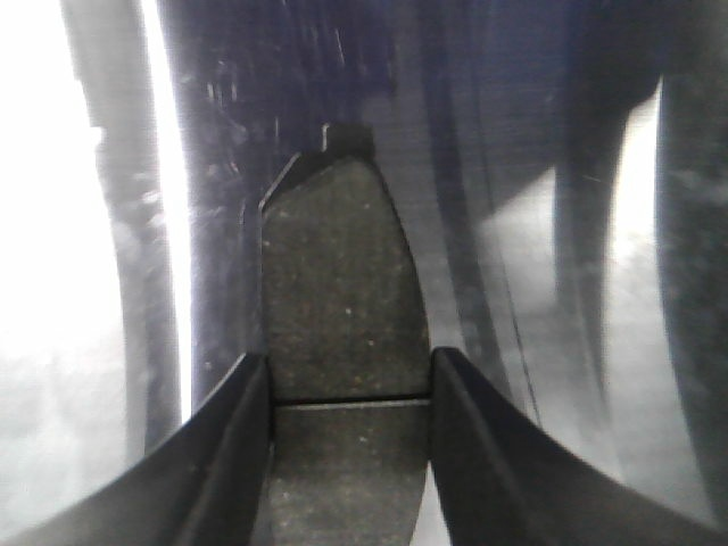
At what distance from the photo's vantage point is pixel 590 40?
0.253 metres

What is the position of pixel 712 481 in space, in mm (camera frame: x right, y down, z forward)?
(141, 91, 220)

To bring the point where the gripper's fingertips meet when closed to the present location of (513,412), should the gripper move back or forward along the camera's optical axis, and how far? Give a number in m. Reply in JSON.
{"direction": "back", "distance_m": 0.030}

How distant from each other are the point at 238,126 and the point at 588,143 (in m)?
0.149

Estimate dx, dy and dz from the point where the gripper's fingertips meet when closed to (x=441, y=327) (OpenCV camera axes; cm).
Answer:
(3.6, 0.1, 10.2)

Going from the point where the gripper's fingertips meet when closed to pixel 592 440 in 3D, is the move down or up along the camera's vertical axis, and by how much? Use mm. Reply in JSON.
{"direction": "down", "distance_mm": 45}

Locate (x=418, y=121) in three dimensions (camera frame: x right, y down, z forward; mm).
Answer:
(29, -54, 239)

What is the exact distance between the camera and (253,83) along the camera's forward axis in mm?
236

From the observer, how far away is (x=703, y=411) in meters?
0.225

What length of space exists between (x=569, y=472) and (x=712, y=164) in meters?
0.226

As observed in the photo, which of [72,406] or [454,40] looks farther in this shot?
[454,40]

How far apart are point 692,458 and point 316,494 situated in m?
0.176

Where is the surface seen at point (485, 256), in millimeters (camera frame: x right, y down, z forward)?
(55, 4, 230)

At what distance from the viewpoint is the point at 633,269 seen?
0.767 feet

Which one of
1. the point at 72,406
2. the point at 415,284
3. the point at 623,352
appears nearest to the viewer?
the point at 415,284

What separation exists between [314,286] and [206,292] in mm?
111

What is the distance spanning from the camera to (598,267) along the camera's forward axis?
9.17 inches

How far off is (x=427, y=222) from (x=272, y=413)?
0.130 m

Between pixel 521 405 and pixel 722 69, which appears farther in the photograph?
pixel 722 69

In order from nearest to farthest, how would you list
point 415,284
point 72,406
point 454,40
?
point 415,284 → point 72,406 → point 454,40

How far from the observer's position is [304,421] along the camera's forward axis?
0.388 ft

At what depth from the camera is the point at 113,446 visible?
0.204 metres

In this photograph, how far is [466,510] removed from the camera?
92 millimetres

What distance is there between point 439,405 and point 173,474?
0.054 m

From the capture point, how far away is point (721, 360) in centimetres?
23.0

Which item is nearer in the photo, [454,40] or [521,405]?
[521,405]

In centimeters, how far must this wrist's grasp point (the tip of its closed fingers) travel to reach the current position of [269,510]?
3.2
